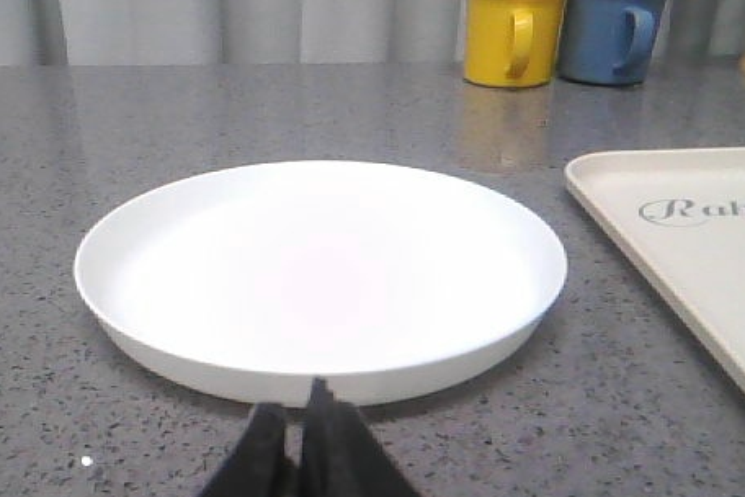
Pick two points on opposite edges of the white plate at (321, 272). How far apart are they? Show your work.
Actual size ≈ 16.6 cm
Edges: (77, 288), (566, 278)
Apparent size = sqrt((566 - 77)^2 + (288 - 278)^2) = 489 px
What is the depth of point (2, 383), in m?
0.26
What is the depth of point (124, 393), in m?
0.25
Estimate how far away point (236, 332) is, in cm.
28.2
